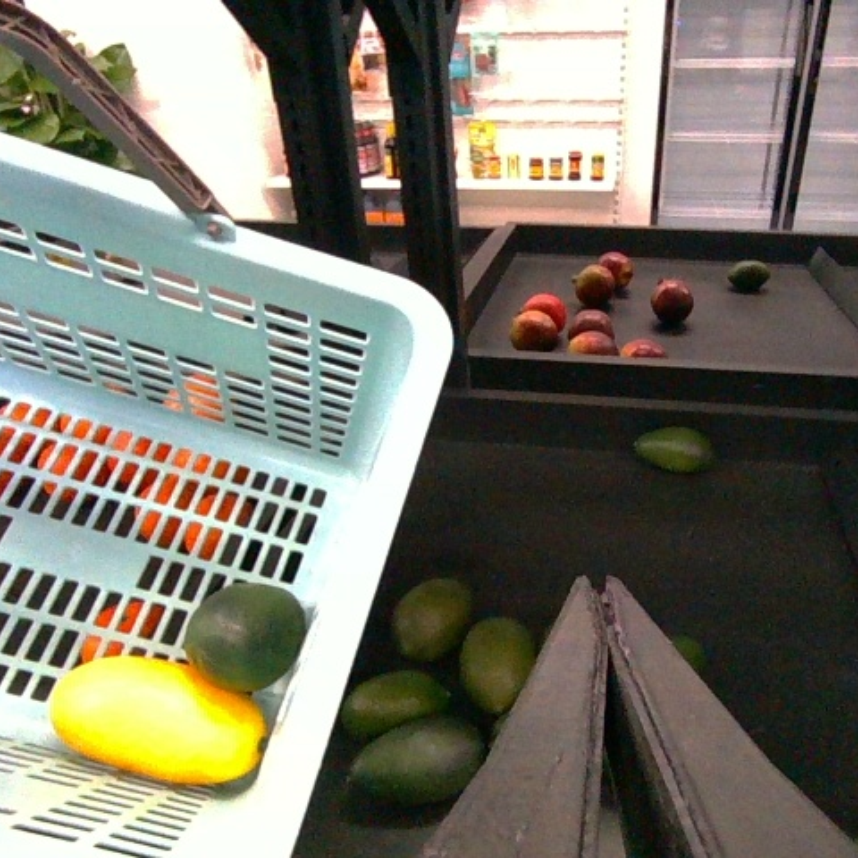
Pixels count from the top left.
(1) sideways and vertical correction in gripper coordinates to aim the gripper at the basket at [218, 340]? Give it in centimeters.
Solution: Left: 17.9 centimeters, then down: 8.2 centimeters.
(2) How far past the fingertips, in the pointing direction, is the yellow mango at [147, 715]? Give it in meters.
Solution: 0.166 meters.
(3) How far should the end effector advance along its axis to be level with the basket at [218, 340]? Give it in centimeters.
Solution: 29.4 centimeters.
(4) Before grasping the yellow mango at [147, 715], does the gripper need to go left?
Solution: Yep.
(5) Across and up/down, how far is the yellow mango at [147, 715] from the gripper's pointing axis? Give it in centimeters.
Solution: Left: 20.1 centimeters, then down: 23.6 centimeters.
